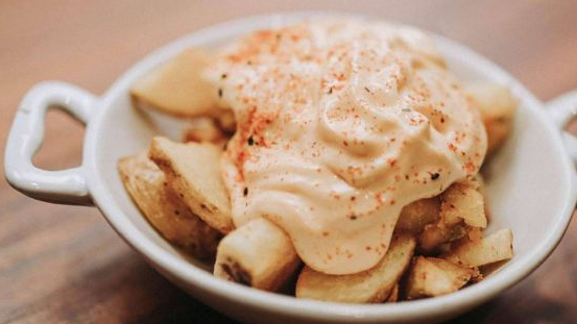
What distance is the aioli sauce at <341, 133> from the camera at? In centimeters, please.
Roughly 28.8 centimeters.
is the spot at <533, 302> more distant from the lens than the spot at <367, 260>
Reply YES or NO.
YES.
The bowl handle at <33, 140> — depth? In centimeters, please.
Roughly 30.2 centimeters.
